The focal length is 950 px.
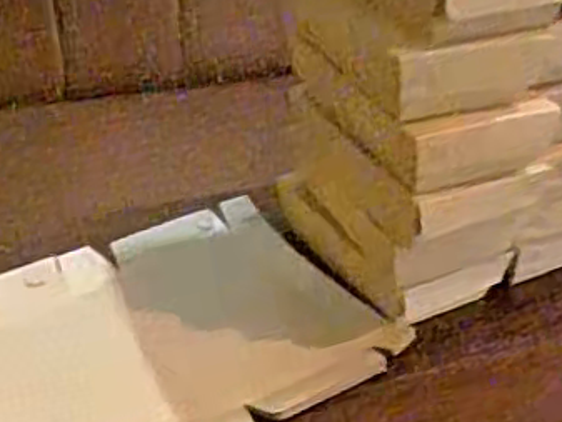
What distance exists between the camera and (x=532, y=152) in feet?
2.086

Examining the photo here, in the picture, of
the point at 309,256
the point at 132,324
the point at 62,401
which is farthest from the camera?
the point at 309,256

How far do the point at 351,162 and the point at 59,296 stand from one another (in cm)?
24.9

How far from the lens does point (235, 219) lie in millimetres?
825

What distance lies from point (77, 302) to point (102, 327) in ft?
0.116

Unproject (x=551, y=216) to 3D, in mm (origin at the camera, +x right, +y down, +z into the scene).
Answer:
(228, 4, 810)

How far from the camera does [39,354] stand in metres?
0.684

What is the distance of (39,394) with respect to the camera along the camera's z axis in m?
0.654

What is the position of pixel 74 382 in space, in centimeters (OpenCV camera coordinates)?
(-14.7, 12.2, 66.5)

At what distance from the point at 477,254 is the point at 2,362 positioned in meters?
0.356

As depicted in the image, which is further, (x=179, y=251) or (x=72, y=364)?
(x=179, y=251)

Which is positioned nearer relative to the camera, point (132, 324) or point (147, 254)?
point (132, 324)

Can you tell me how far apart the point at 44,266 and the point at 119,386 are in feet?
0.488

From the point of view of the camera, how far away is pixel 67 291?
74.0 centimetres

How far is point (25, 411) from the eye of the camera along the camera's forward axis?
64.1 cm

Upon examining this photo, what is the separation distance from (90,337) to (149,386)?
68mm

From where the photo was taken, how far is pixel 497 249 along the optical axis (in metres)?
0.707

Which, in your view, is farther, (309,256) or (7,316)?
(309,256)

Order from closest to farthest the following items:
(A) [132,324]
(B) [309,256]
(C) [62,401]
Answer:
1. (C) [62,401]
2. (A) [132,324]
3. (B) [309,256]

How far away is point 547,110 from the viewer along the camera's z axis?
2.027 ft

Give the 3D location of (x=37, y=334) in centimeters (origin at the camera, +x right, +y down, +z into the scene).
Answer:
(-18.2, 9.2, 70.0)

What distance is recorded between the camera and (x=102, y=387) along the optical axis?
0.662m

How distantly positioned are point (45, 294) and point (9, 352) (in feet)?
0.220
